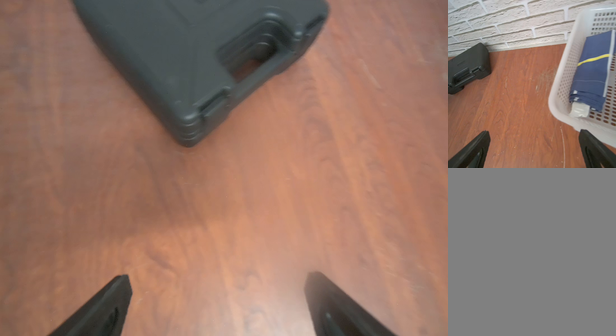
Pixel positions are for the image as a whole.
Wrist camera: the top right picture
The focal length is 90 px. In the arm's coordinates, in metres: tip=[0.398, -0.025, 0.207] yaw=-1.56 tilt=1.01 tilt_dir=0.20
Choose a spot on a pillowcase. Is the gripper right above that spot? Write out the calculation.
Pillowcase: at (592, 70)
Spot straight below the gripper: (556, 139)
Gap right in the picture ≈ 0.118 m
Gap up in the picture ≈ 0.155 m
Picture right, in the arm's axes = (cos(yaw), sin(yaw)) = (cos(-1.56), sin(-1.56)) = (0.011, -1.000)
Picture up, in the arm's axes = (-sin(yaw), cos(yaw)) = (1.000, 0.011)
Move = gap right × picture right + gap up × picture up = 0.118 × (0.011, -1.000) + 0.155 × (1.000, 0.011) = (0.156, -0.116) m
Goal = tip + move = (0.398, -0.025) + (0.156, -0.116) = (0.554, -0.141) m
Length of the move = √(0.156² + (-0.116)²) = 0.194 m
Lined up (within 0.02 m)? 0.194 ≥ 0.02, so no
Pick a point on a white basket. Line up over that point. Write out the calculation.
White basket: at (563, 75)
Spot straight below the gripper: (556, 139)
Gap right in the picture ≈ 0.039 m
Gap up in the picture ≈ 0.133 m
Picture right, in the arm's axes = (cos(yaw), sin(yaw)) = (cos(-1.56), sin(-1.56)) = (0.011, -1.000)
Picture up, in the arm's axes = (-sin(yaw), cos(yaw)) = (1.000, 0.011)
Move = gap right × picture right + gap up × picture up = 0.039 × (0.011, -1.000) + 0.133 × (1.000, 0.011) = (0.133, -0.038) m
Goal = tip + move = (0.398, -0.025) + (0.133, -0.038) = (0.531, -0.063) m
Length of the move = √(0.133² + (-0.038)²) = 0.138 m
Already lined up (within 0.02 m)? 0.138 ≥ 0.02, so no
